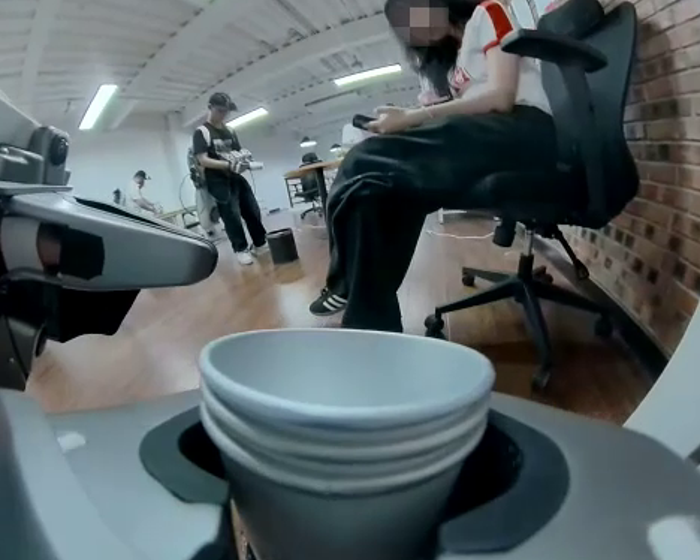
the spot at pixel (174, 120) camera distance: 310.6 cm
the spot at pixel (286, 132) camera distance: 413.2 cm
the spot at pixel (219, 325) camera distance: 100.8 cm
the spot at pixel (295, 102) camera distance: 378.8 cm
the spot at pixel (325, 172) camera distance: 199.8 cm
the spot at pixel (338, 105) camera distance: 385.4 cm
